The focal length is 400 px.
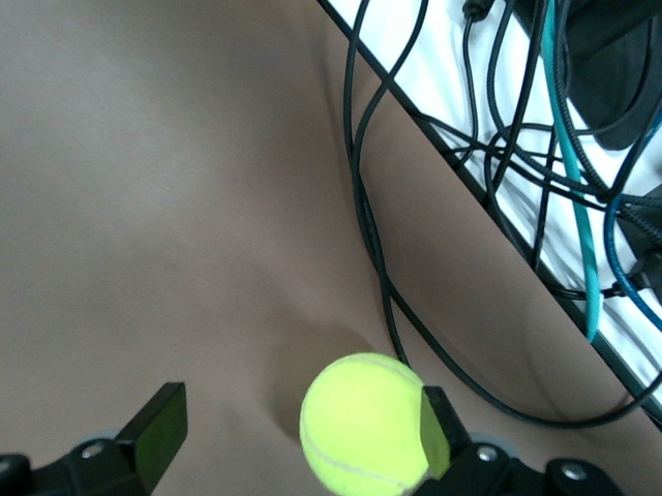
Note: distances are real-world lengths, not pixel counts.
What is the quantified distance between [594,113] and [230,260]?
10.94 inches

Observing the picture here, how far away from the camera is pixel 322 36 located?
24.4 centimetres

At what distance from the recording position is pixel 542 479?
100 millimetres

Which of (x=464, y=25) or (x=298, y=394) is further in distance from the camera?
(x=464, y=25)

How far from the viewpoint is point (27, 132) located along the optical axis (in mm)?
204

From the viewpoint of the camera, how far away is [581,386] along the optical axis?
0.27 meters

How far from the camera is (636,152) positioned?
0.647ft

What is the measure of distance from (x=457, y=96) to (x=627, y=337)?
0.700 feet

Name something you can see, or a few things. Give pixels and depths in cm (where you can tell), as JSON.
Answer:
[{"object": "thin black cable", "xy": [385, 279]}, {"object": "ball", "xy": [361, 422], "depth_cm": 16.9}]

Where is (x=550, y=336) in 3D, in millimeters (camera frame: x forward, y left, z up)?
(263, -144, -57)

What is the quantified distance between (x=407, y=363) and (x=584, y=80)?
0.796 feet

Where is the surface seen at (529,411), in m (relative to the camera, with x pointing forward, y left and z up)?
(0.255, -0.126, -0.104)

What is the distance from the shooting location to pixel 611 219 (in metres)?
0.22

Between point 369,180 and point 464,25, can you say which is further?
point 464,25

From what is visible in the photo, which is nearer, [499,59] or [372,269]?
[372,269]

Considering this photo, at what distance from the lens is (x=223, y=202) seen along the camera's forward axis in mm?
223

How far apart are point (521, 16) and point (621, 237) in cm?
17.4

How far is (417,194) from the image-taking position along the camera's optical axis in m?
0.25
